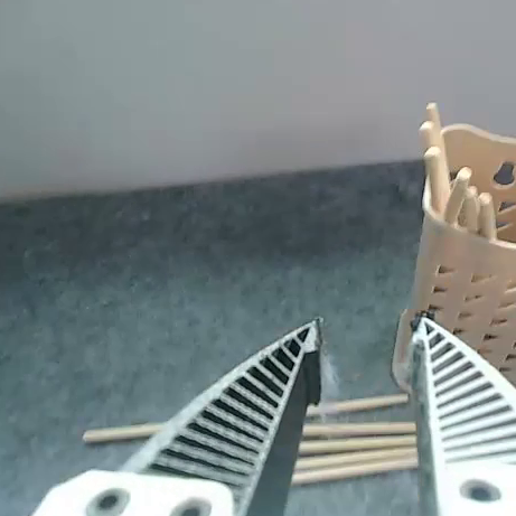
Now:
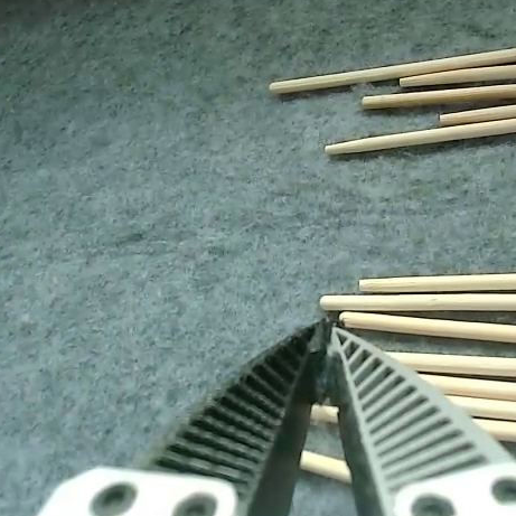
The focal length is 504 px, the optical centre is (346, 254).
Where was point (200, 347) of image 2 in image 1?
out of view
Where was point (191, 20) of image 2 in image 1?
[14, 350]
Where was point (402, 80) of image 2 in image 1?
hidden
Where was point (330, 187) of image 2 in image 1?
out of view
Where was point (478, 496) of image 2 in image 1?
on the gripper
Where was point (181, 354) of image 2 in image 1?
out of view
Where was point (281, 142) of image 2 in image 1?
hidden
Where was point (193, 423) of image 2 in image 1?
on the gripper
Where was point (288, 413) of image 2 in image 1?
on the gripper
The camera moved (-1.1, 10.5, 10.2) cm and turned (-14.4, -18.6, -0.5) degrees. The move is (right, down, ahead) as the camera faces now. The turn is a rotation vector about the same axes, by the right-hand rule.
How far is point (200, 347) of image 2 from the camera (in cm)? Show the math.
Match in image 1: out of view, so can't triangulate
Depth by eye ≈ 19.5 cm
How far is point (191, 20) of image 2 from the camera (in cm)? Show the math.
Match in image 1: (14, 350)
Lens distortion: small
Without the rotation = (14, 350) rotated by (14.4, 18.6, 0.5) degrees = (216, 215)
Shift in y = 215 − 20 = 195 px
Pixels from centre = 215 − 254 = -39 px
Depth = (focal length × move down − pixels from centre × move ahead) ÷ shift = (504 × 10.5 − (-39) × 10.2) ÷ 195 = (5292 − (-397.8)) ÷ 195 = 5689.8 ÷ 195 = 29.2 cm
